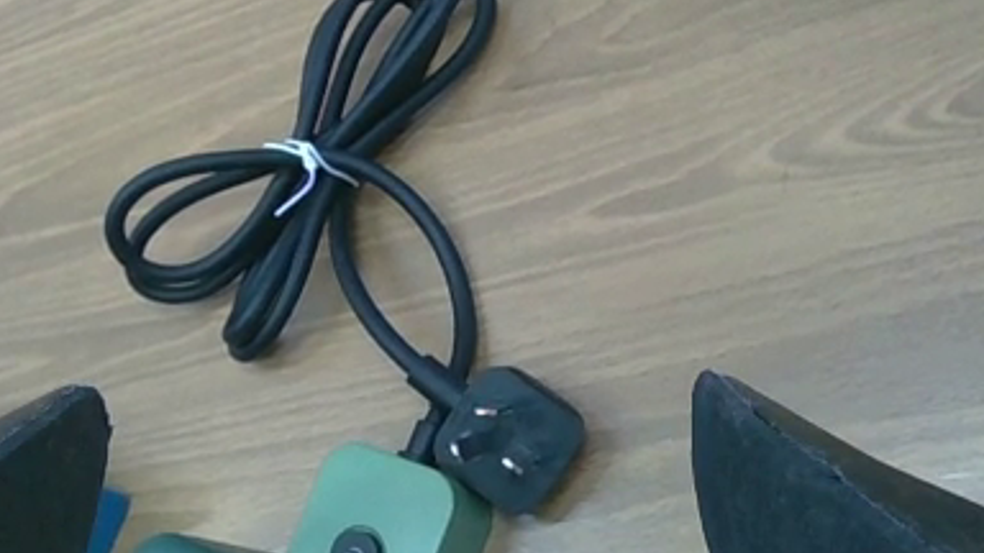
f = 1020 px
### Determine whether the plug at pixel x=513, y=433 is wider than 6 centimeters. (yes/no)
no

